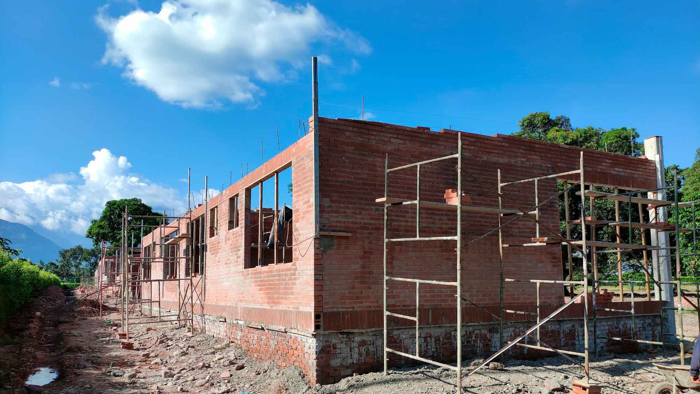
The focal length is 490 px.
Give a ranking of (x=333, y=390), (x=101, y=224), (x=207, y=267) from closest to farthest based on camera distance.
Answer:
(x=333, y=390) < (x=207, y=267) < (x=101, y=224)

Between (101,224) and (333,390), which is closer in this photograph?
(333,390)

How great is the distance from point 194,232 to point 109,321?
1005cm

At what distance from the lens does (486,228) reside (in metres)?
9.51

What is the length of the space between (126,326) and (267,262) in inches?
336

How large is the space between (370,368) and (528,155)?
18.0 ft

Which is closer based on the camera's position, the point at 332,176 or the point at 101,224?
the point at 332,176

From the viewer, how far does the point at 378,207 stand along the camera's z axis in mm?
8617

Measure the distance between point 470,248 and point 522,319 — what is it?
1858 mm

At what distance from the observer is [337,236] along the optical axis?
8.16 m

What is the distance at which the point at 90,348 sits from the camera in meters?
15.3

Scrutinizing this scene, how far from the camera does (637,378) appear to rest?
338 inches

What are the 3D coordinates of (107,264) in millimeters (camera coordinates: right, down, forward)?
(-21740, 6036, 43906)

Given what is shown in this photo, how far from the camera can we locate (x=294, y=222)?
889 cm

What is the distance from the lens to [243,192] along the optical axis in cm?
1231

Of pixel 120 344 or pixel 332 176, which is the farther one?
pixel 120 344

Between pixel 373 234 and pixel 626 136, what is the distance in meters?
18.8

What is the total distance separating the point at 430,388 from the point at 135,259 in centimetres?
1631

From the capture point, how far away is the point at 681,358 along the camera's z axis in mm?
9031

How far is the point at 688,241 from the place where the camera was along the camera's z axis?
2219 cm

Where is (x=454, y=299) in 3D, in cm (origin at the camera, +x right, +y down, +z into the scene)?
(190, 187, 894)

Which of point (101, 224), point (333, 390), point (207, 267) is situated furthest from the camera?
point (101, 224)

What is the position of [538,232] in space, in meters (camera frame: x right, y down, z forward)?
(3.47, 0.66, 9.02)
